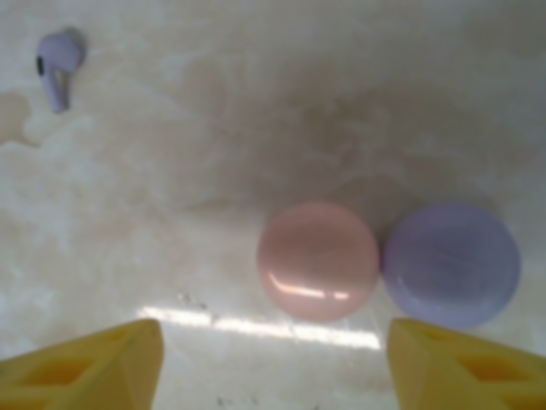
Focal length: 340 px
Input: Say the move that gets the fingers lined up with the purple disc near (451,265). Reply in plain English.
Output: The end effector points straight at the purple disc near (451,265) after shifting 6.4 cm to the right and 0.2 cm up.
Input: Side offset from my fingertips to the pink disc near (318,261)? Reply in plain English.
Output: Seen from the wrist camera, the pink disc near (318,261) is offset from the fingertips by 1.7 cm to the right.
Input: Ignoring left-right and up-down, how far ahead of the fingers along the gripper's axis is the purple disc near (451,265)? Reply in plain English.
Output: Only counting the approach direction, the purple disc near (451,265) is forward of the fingertip plane by 3.0 cm.
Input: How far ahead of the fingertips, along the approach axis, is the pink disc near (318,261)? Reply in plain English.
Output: Ignoring sideways offset, the pink disc near (318,261) is ahead of the fingertips along the approach axis by 3.7 cm.
